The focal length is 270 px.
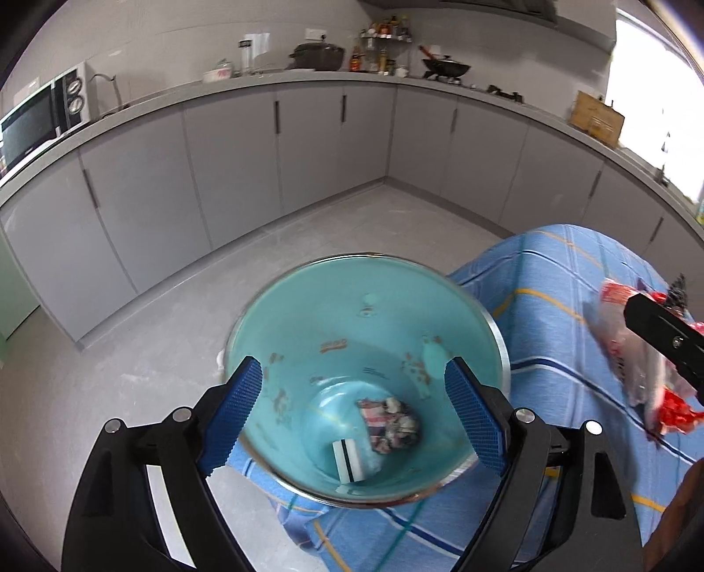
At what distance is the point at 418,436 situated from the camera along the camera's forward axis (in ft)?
0.999

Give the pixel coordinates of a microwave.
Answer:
(39, 117)

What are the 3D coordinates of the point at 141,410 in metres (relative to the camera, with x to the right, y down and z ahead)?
(-0.710, 0.405, 0.637)

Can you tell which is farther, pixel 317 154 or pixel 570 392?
pixel 317 154

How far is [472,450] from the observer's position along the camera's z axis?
0.458 ft

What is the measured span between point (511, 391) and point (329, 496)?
14.7 centimetres

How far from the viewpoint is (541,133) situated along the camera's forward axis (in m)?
0.915

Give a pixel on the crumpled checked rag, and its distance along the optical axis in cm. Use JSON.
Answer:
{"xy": [390, 424], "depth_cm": 32.7}

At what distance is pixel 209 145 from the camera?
795 millimetres

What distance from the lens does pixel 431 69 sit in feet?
4.025

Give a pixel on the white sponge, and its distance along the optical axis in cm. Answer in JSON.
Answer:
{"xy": [347, 460], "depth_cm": 31.7}

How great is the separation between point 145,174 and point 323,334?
87.3 cm

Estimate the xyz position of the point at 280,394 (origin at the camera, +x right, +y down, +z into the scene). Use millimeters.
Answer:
(-82, 118, 286)

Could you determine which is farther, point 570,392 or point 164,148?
point 164,148

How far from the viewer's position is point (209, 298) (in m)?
0.999

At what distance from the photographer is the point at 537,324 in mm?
195

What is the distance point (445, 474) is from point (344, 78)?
143.2cm

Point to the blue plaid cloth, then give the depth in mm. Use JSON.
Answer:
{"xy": [549, 281], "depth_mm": 233}

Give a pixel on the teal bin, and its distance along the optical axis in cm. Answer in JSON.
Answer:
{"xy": [462, 334], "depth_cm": 24.4}

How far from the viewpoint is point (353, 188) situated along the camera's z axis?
158.8 centimetres

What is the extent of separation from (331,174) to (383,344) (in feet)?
4.086

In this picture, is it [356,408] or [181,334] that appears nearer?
[356,408]
